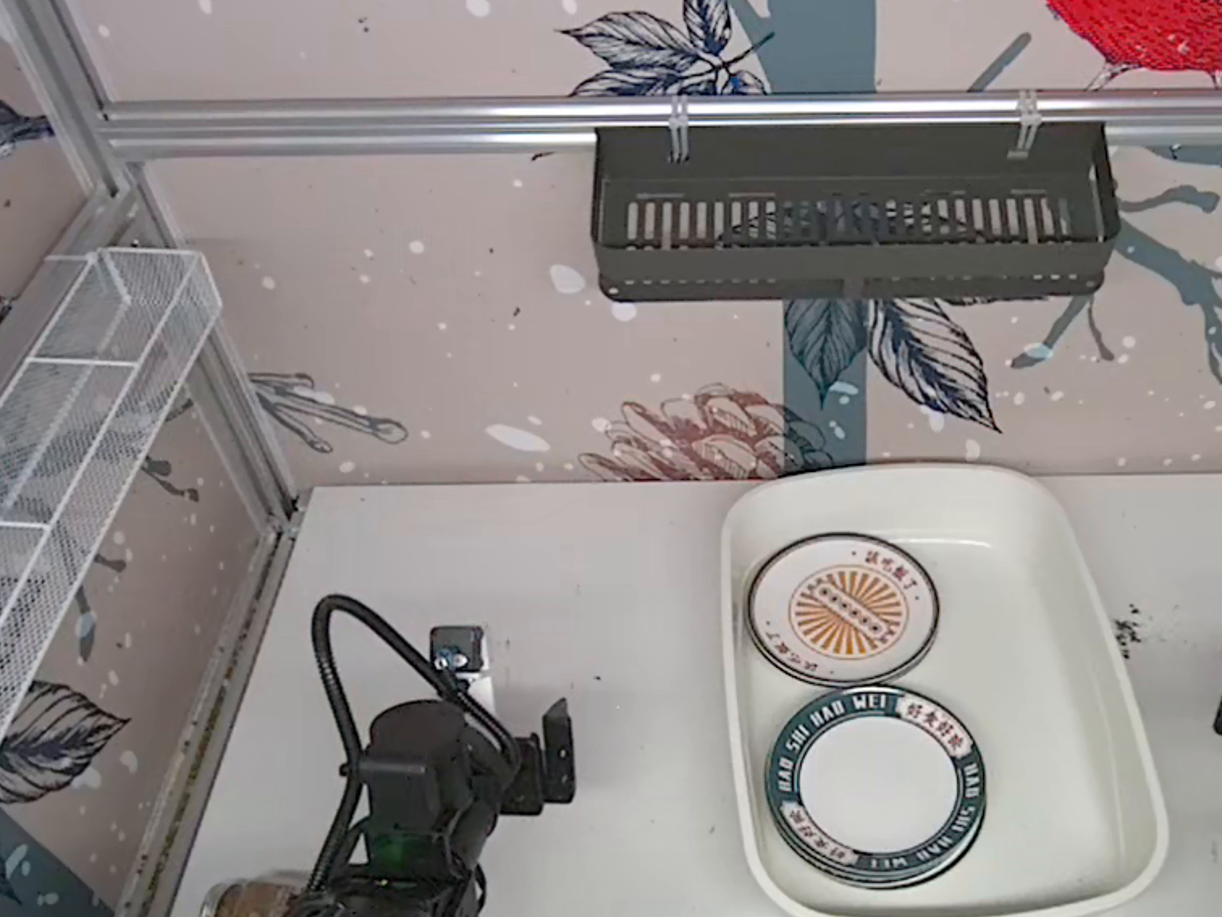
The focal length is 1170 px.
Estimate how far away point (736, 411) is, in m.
1.213
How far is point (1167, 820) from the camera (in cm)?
88.4
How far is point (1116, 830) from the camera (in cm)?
95.8
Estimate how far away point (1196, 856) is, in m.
0.967
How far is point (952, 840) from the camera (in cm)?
93.3
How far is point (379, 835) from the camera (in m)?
0.711
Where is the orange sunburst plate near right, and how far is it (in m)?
(826, 607), 1.117 m
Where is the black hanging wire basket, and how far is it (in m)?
(702, 232), 1.074 m
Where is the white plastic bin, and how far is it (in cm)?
(1077, 830), 96.7 cm
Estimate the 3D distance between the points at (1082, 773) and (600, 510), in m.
0.578
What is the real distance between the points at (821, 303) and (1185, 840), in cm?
58.2
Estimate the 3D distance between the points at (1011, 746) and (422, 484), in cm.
68.8
